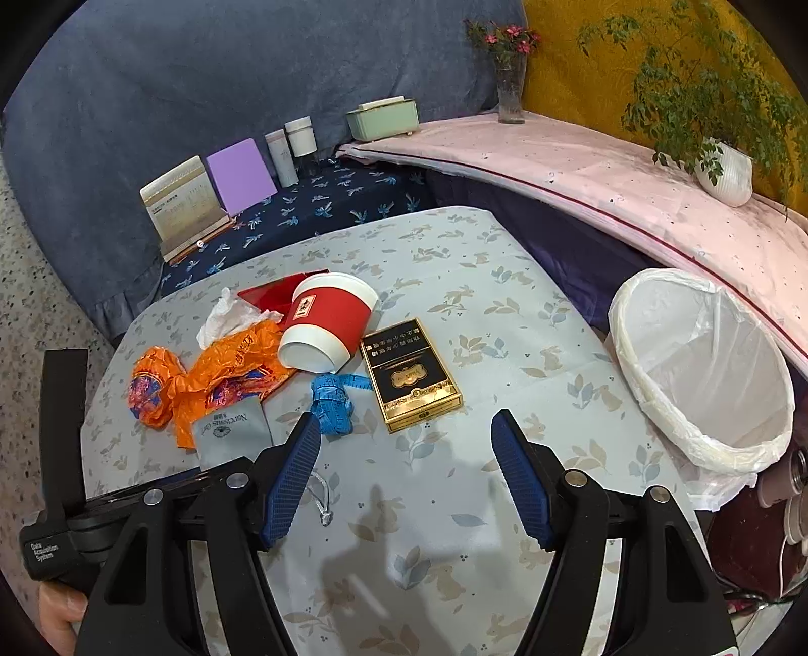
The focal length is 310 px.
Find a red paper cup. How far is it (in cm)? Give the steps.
Position in the image: (332, 306)
Edge pixels: (289, 312), (363, 333)
Apparent size = sqrt((363 - 289)**2 + (333 - 312)**2) = 77 px
Physical size ~ 6.4 cm
Depth = focal length * physical size / apparent size = 310 * 6.4 / 77 = 25.8 cm
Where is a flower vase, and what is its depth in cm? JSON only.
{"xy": [511, 112], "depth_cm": 83.0}
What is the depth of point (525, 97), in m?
0.866
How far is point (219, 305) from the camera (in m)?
0.314
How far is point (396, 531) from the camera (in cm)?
16.3
